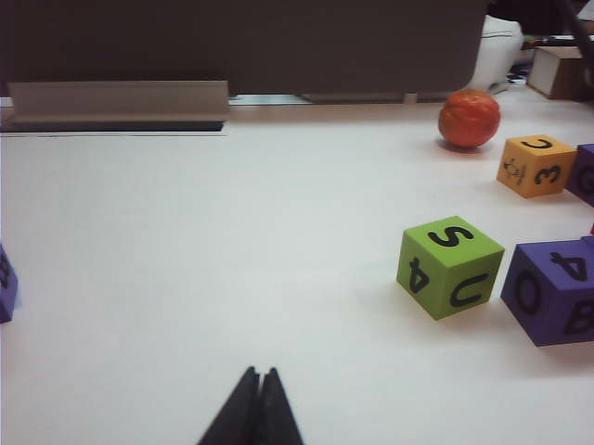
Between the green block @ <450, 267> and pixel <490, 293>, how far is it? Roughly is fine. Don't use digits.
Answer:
six centimetres
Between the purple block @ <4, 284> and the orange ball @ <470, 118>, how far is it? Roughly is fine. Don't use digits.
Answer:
fifty-two centimetres
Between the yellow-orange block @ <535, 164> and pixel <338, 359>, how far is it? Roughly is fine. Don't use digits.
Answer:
thirty-one centimetres
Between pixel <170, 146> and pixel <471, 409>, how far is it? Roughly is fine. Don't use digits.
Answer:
fifty centimetres
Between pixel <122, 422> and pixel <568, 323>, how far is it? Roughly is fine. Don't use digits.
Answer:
twenty-eight centimetres
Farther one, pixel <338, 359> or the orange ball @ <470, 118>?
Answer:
the orange ball @ <470, 118>
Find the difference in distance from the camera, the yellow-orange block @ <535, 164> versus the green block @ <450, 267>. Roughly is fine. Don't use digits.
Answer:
sixteen centimetres
